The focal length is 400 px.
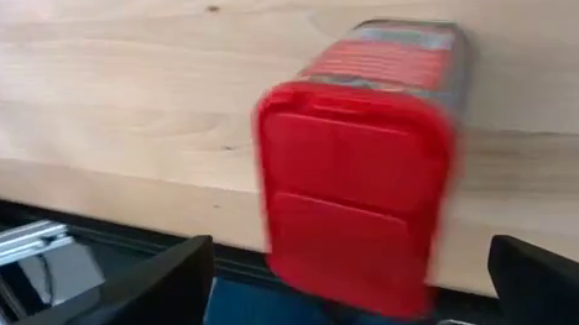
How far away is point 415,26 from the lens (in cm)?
14.0

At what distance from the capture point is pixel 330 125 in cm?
8.9

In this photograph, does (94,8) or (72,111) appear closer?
(94,8)

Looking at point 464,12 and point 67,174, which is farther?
point 67,174

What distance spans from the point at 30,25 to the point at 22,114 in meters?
0.075

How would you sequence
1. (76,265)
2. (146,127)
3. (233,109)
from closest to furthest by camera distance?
(233,109) < (146,127) < (76,265)

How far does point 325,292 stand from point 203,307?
0.122ft

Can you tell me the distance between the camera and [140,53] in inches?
8.50

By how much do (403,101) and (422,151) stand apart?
11 mm

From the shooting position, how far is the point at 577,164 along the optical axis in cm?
14.6

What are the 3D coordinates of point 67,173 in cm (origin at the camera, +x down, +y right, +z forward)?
(0.9, -16.1, 30.4)

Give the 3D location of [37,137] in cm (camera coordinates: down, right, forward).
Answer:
(-1.7, -17.6, 29.7)

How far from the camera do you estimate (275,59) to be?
0.182 meters

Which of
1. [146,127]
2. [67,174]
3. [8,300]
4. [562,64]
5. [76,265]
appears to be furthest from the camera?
[8,300]

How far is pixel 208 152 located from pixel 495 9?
0.158 metres

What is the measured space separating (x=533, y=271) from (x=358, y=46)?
0.252 feet

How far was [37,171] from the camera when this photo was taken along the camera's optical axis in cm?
32.1

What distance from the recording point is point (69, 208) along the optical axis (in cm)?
33.0

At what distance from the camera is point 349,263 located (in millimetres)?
106

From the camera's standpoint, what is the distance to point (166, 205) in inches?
10.74

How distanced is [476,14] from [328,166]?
0.089m

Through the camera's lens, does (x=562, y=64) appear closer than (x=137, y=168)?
Yes

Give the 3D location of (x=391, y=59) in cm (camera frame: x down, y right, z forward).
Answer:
(-2.8, 2.8, 10.8)
